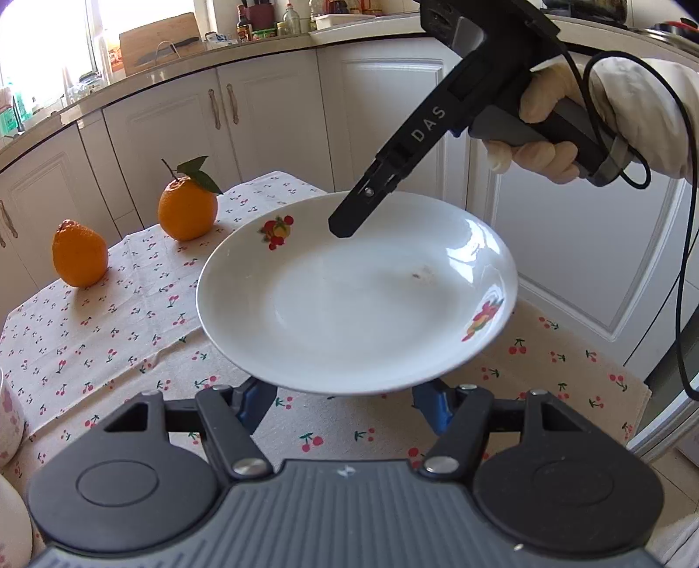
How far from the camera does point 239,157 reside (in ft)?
3.326

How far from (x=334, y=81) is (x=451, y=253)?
1.047 meters

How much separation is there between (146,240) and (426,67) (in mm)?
742

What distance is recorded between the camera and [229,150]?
97.6 centimetres

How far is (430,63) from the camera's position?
0.644 m

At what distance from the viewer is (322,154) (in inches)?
47.55

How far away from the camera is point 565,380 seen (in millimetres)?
188

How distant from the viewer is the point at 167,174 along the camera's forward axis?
2.906ft

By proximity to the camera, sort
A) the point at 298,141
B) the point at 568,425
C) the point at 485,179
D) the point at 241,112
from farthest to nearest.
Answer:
1. the point at 298,141
2. the point at 241,112
3. the point at 485,179
4. the point at 568,425

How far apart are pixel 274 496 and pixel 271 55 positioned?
1.187 metres

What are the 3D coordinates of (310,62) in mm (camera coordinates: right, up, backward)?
(-128, 832, -954)

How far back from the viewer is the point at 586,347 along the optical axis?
0.673 ft

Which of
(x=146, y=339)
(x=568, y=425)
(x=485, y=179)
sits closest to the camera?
(x=568, y=425)

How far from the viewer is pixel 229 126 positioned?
36.51 inches

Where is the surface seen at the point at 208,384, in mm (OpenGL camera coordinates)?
(-101, -67, -218)

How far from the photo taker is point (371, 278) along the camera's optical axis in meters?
0.210

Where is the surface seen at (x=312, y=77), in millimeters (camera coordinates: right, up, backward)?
(-123, 785, -992)

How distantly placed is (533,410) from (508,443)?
4.28 inches

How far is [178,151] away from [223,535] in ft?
3.590

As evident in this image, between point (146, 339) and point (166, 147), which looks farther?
point (166, 147)

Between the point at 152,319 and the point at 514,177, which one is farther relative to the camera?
the point at 514,177

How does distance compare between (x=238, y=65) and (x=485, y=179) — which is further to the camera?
(x=238, y=65)

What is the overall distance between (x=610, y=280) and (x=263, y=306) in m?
0.749
